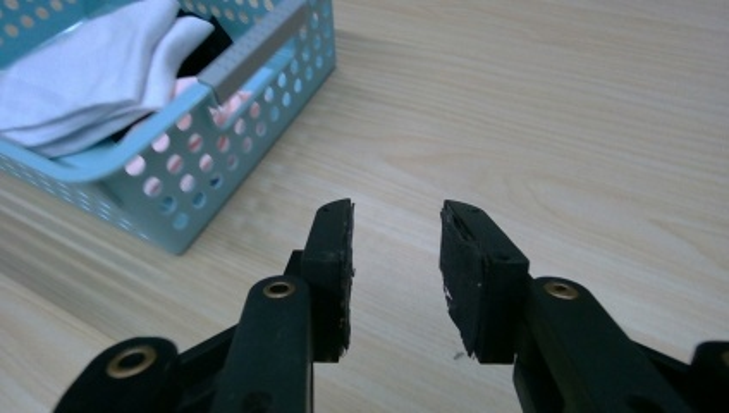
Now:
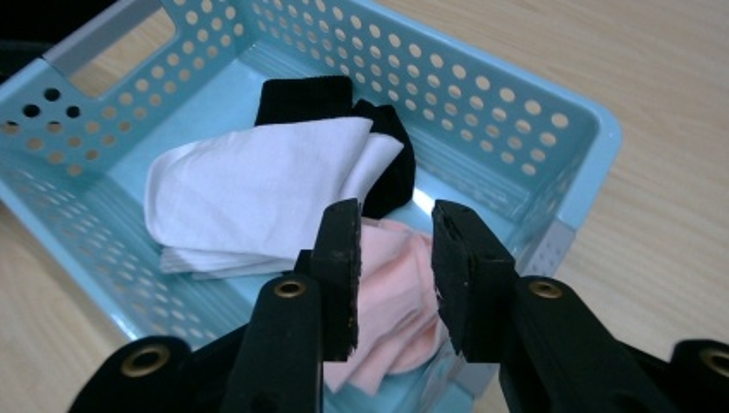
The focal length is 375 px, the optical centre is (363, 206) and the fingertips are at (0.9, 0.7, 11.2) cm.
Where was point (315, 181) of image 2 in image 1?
[126, 44]
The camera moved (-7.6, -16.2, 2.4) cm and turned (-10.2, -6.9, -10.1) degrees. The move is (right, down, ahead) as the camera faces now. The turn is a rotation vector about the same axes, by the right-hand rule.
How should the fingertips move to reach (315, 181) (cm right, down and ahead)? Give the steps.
Same point in image 1: (126, 44)
Lens distortion: small
With the camera's turn undone = (126, 44) rotated by (10.2, 6.9, 10.1) degrees = (202, -67)
Parallax in y = -67 - 181 = -248 px
Pixels from centre = -67 - 206 = -273 px
Depth = (focal length × move down - pixels from centre × move ahead) / parallax = (375 × (-16.2) - (-273) × 2.4) / (-248) = (-6075 - (-655.2)) / (-248) = -5419.8 / (-248) = 21.9 cm
Right of the camera = (x - centre x) × depth / focal length = (315 - 363) × 21.9 / 375 = -2.8 cm
Down from the camera = (y - centre y) × depth / focal length = (181 - 206) × 21.9 / 375 = -1.5 cm
Offset = (right, down, depth) - fingertips = (-2.8, -1.5, 21.9) - (0.9, 0.7, 11.2) = (-3.7, -2.2, 10.7) cm
Is that point where the fingertips would close? no
